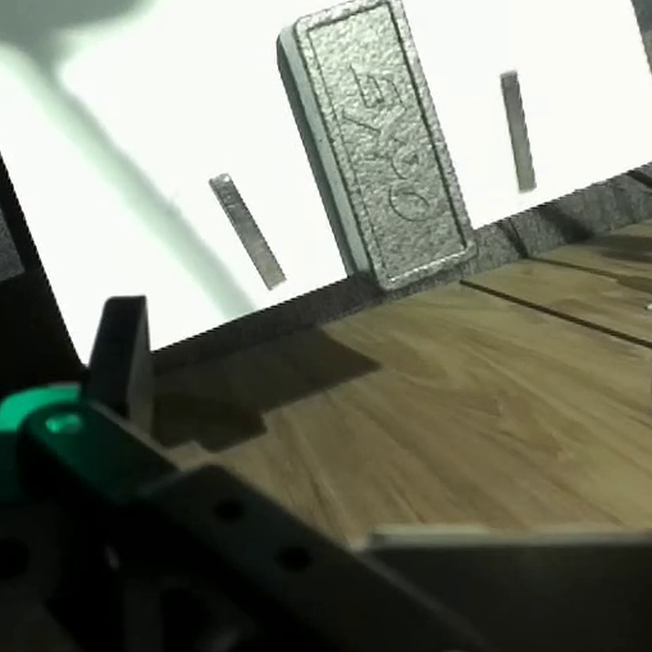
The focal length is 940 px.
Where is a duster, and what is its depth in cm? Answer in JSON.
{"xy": [387, 141], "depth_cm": 42.8}
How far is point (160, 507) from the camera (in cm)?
8.9
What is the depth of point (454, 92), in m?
0.438
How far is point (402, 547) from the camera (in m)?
0.085
